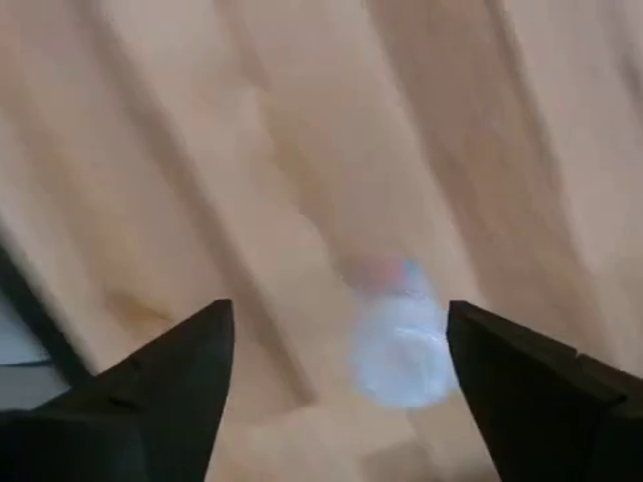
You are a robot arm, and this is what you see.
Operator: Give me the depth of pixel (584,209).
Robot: 176mm
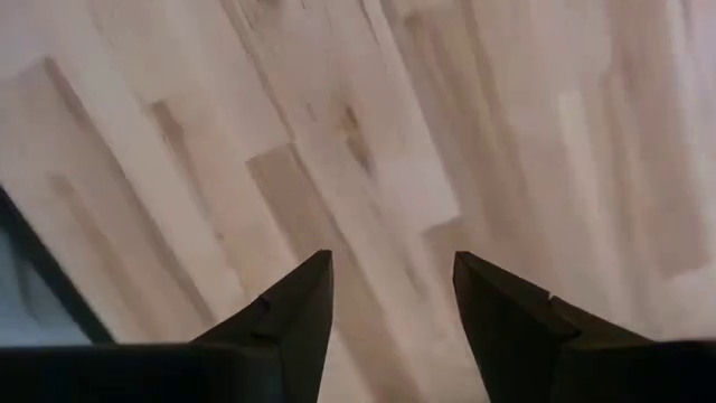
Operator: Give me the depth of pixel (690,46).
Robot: 234mm
